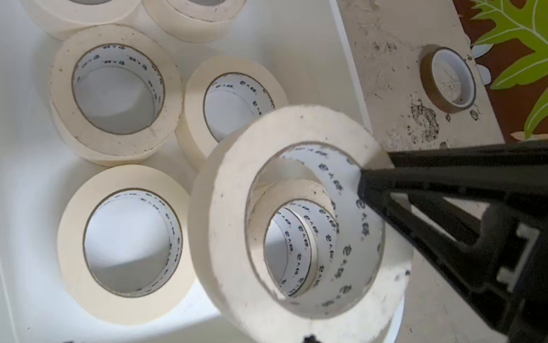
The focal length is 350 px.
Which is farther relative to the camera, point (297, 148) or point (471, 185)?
point (297, 148)

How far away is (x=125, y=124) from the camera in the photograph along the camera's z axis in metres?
0.315

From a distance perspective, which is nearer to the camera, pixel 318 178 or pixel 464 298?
pixel 464 298

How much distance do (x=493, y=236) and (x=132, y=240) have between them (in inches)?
9.89

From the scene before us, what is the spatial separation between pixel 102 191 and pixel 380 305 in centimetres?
20.3

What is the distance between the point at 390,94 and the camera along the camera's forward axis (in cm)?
52.3

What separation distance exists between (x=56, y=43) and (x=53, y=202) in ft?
0.471

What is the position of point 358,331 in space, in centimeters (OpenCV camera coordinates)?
(3.8, 7.2, 18.5)

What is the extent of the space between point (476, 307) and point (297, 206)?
0.180 meters

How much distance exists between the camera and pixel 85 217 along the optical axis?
9.77 inches

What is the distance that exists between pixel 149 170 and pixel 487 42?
66.3 centimetres

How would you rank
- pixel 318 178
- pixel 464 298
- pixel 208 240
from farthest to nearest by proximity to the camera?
pixel 318 178
pixel 464 298
pixel 208 240

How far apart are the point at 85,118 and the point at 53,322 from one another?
0.506 feet

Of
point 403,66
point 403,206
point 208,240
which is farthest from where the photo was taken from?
point 403,66

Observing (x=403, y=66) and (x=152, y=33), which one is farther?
(x=403, y=66)

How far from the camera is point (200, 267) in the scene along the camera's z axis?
0.168 meters

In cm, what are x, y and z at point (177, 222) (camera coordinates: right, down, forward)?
(-8.2, 4.1, 28.8)

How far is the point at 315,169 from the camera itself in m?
0.225

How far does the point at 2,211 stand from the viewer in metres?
0.229

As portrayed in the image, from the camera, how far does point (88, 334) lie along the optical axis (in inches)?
10.31

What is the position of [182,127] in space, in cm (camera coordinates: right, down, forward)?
(-8.7, -3.8, 32.0)

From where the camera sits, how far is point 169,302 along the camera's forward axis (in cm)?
27.0

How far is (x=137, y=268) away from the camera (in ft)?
0.965
